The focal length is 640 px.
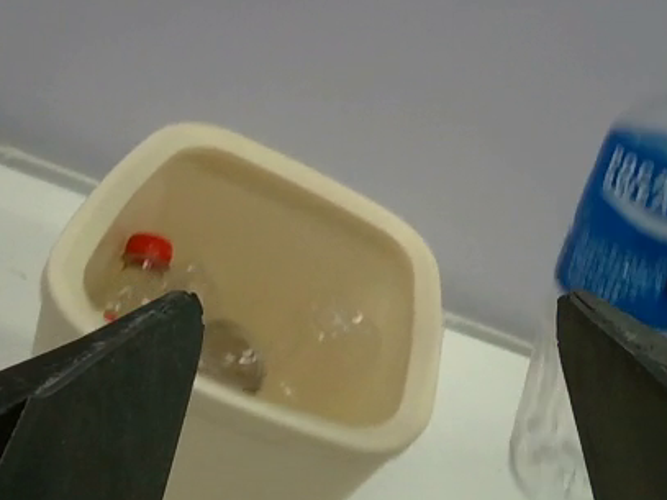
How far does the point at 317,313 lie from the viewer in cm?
48.2

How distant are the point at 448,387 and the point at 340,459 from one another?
1.515 feet

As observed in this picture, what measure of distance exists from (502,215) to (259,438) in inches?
20.83

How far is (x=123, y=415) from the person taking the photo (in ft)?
0.373

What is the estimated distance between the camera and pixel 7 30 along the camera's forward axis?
64.0 centimetres

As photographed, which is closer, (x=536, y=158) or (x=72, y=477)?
(x=72, y=477)

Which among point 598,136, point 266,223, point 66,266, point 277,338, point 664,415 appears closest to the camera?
point 664,415

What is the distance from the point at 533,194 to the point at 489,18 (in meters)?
0.222

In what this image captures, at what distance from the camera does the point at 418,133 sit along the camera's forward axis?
27.18 inches

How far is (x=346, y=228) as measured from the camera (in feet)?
1.473

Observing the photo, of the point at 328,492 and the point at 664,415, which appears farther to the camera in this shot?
the point at 328,492

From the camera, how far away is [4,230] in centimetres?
64.4

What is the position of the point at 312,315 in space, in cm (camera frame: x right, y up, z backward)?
(-1.5, -4.8, -48.4)

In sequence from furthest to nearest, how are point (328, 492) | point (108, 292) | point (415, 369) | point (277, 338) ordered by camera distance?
1. point (277, 338)
2. point (108, 292)
3. point (415, 369)
4. point (328, 492)

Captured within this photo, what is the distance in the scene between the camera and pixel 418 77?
25.48 inches

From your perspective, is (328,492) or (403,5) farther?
(403,5)

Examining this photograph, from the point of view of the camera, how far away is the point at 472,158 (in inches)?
27.84

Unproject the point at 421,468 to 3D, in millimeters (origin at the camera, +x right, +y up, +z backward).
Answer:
(90, -219, -647)

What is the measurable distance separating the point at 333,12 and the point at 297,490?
44.6 cm

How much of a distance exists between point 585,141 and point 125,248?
50.0cm

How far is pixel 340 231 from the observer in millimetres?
451

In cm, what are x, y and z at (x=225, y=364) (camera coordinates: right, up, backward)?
(-8.1, -8.7, -50.3)

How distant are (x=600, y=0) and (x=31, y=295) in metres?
0.595
